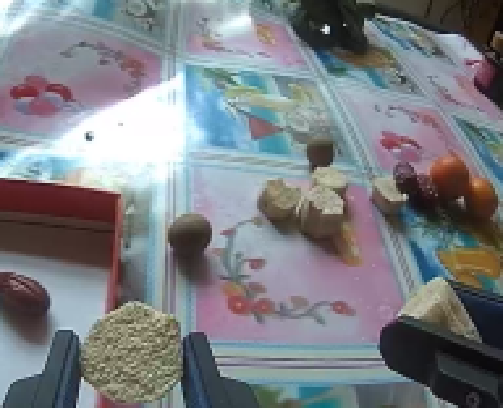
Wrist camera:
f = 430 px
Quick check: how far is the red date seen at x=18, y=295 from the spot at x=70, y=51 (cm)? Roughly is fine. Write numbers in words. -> twenty-three centimetres
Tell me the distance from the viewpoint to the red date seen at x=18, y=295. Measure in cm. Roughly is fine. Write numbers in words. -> seventeen centimetres
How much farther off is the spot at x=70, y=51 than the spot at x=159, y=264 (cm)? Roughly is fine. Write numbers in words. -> ten centimetres
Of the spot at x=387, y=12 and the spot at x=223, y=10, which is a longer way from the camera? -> the spot at x=387, y=12
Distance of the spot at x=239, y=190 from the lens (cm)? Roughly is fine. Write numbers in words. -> twenty-eight centimetres
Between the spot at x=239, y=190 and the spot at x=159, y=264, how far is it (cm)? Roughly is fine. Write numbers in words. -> eight centimetres
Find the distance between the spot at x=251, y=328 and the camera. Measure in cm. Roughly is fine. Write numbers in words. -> twenty-one centimetres
